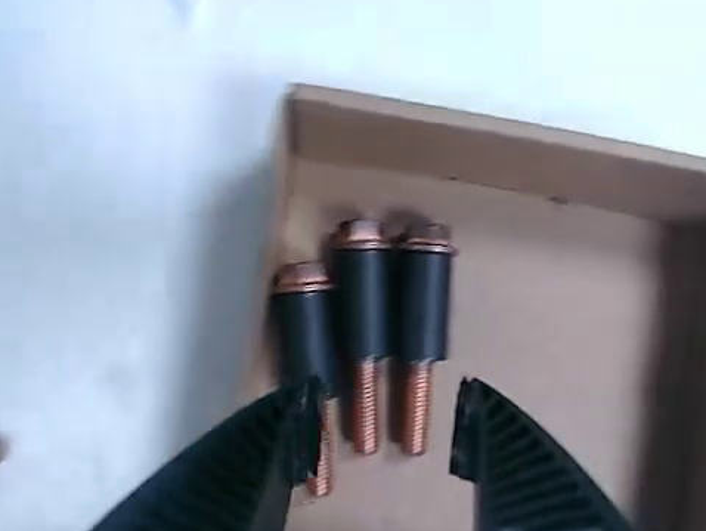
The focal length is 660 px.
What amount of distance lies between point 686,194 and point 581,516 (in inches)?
5.13

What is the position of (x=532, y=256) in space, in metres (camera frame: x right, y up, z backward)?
(0.060, 0.003, -0.221)

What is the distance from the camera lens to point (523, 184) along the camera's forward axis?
0.695 feet

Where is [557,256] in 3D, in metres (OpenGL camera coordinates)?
(0.068, 0.003, -0.221)

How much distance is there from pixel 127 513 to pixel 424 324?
12.3 cm

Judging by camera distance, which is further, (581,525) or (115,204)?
(115,204)

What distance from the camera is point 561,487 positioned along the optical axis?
9.9 centimetres

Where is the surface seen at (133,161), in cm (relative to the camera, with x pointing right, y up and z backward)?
(-7.1, 3.3, -22.0)

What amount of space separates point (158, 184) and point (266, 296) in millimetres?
56

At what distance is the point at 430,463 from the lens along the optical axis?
0.703 feet

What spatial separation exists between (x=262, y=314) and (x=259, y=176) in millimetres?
49

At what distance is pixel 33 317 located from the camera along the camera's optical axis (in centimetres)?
21.4

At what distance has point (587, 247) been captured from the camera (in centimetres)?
22.2

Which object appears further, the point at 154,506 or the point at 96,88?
the point at 96,88

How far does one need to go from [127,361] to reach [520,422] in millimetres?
140

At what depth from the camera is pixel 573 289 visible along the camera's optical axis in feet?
0.72

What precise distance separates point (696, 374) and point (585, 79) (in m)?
0.11

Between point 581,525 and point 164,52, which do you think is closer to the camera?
point 581,525

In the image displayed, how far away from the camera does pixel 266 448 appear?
0.10 metres

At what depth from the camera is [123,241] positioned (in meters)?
0.22

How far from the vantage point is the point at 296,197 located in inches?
8.62
